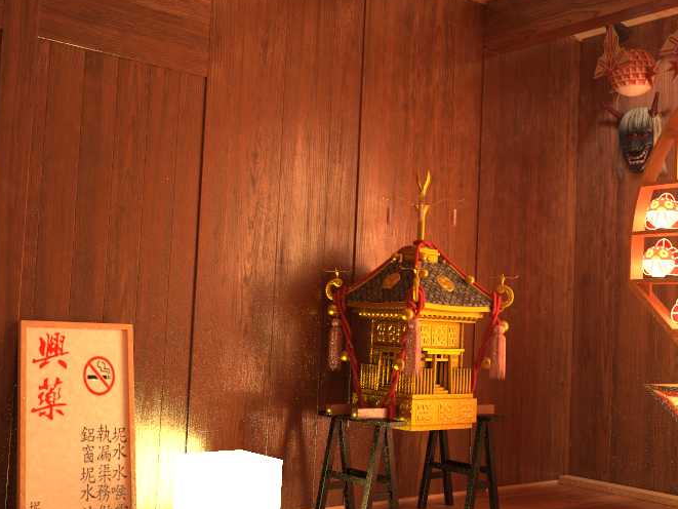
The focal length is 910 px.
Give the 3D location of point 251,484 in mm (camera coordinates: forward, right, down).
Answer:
(3229, -310, 820)

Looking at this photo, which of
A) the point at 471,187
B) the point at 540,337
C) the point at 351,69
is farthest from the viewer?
the point at 540,337

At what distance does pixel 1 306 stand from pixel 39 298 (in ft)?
0.45

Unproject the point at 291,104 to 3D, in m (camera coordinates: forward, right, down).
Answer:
(3.95, -0.20, -0.65)

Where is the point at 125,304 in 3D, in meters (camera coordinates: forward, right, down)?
(3.44, -0.80, 0.19)

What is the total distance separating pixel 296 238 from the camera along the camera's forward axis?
3936 millimetres

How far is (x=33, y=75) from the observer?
3.24 meters

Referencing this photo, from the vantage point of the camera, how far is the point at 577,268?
5.12 m

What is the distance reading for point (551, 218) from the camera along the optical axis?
502 cm

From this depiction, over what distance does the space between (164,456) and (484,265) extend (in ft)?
6.45

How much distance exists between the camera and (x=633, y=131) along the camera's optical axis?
189 inches

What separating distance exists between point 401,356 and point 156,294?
100cm

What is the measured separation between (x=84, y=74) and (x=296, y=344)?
1.40 m

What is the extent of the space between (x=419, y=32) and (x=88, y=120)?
1.79m

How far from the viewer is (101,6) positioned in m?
3.41

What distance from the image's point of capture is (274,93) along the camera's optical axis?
389cm

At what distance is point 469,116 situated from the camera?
4633 millimetres

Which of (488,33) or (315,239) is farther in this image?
(488,33)

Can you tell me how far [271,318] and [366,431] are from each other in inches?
29.0

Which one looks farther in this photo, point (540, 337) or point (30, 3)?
point (540, 337)

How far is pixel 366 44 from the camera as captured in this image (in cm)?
421

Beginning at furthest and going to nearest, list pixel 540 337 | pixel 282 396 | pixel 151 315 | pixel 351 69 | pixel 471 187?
pixel 540 337
pixel 471 187
pixel 351 69
pixel 282 396
pixel 151 315
